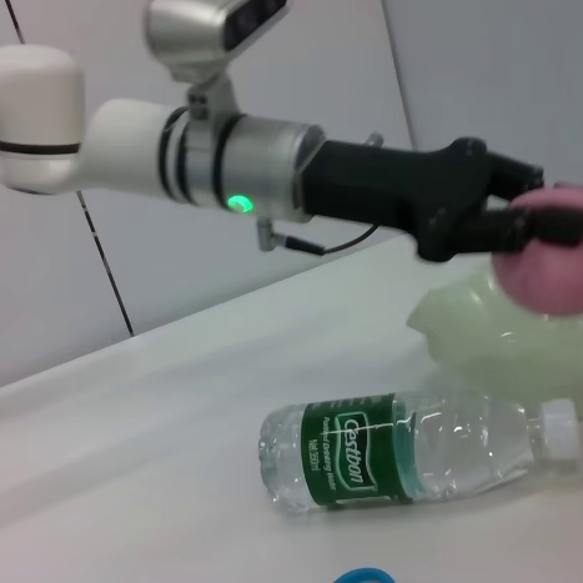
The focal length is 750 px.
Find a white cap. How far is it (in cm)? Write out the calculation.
Location: (559, 415)
Endpoints: (557, 400), (562, 461)
Size in pixels = sqrt((562 - 557)^2 + (461 - 400)^2) = 61 px
Real size: about 3.2 cm
Distance = focal length * real size / size in pixels = 750 * 3.2 / 61 = 39.3 cm
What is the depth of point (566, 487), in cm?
41.2
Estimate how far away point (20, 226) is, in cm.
80.8
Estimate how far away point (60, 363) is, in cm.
85.5
